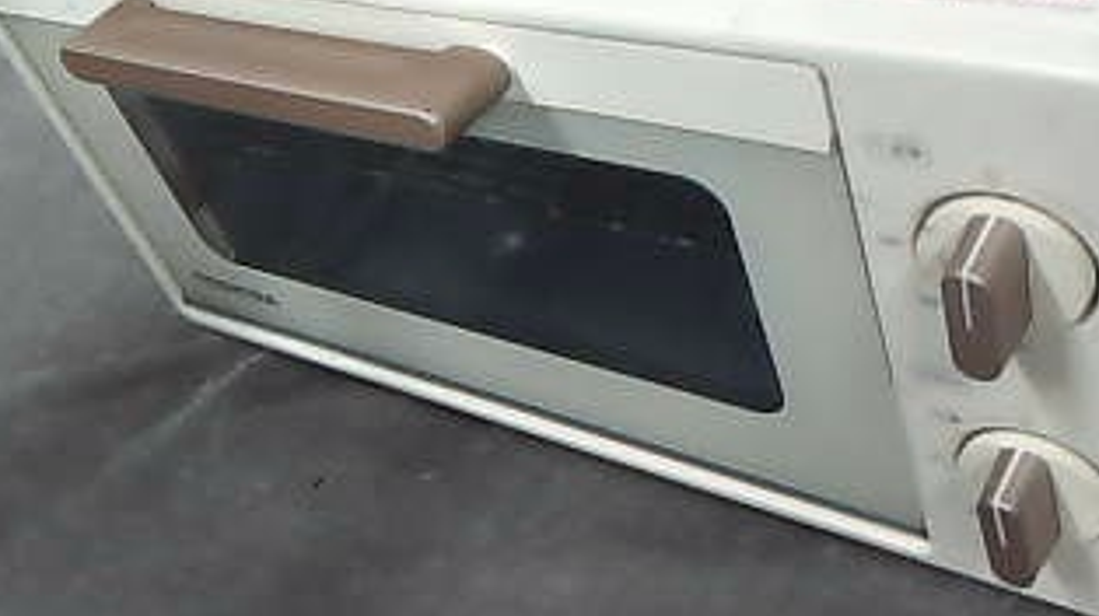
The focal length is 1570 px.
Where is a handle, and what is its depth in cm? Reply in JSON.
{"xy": [397, 96], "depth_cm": 36.7}
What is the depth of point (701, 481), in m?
0.470
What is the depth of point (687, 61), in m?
0.332
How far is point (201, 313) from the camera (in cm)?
59.6
